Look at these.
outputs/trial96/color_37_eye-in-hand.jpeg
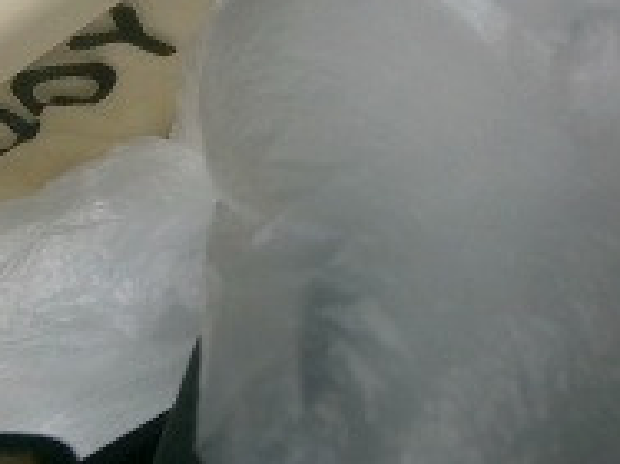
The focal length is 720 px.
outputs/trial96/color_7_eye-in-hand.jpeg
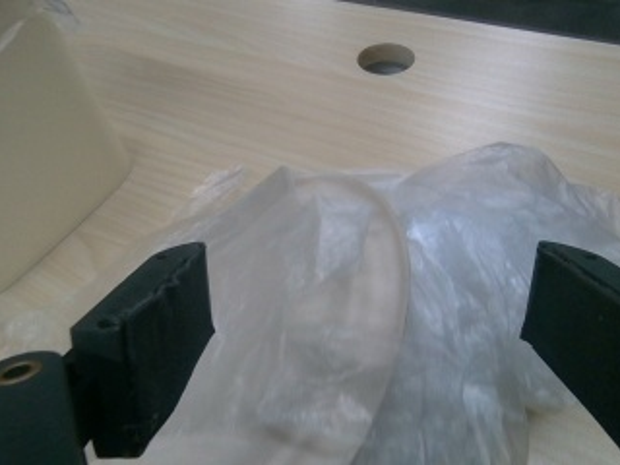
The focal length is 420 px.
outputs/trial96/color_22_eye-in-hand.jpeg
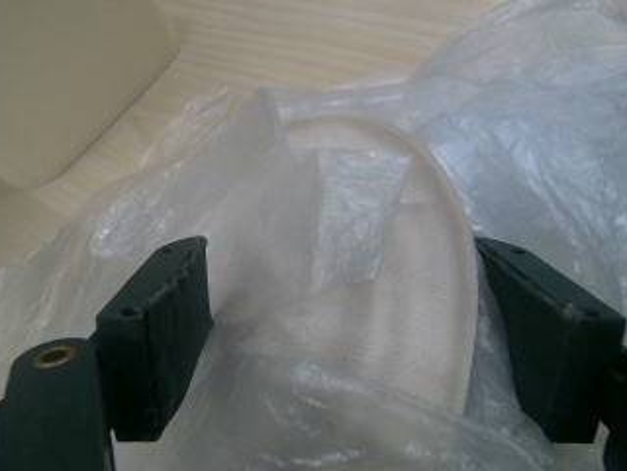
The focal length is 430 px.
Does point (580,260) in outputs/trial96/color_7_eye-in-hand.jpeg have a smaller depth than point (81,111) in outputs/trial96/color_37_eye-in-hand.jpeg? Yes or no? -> yes
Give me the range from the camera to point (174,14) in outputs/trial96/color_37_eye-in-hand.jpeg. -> 10.8 cm
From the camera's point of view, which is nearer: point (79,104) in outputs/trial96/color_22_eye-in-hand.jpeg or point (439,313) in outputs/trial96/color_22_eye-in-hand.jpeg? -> point (439,313) in outputs/trial96/color_22_eye-in-hand.jpeg
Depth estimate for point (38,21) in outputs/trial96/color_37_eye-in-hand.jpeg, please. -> 11.4 cm
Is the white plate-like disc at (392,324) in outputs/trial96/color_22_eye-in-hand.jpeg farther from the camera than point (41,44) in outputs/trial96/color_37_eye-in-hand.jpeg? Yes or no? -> no
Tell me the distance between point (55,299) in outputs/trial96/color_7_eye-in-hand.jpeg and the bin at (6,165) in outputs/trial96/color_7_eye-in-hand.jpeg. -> 8.0 cm
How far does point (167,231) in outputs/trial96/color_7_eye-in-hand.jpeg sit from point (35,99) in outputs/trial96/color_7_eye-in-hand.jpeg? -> 10.1 cm
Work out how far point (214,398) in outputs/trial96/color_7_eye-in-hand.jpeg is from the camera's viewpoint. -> 19.9 cm
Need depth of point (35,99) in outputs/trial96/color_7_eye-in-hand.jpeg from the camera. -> 23.5 cm
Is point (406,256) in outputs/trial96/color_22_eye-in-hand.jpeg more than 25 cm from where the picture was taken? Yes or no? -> no
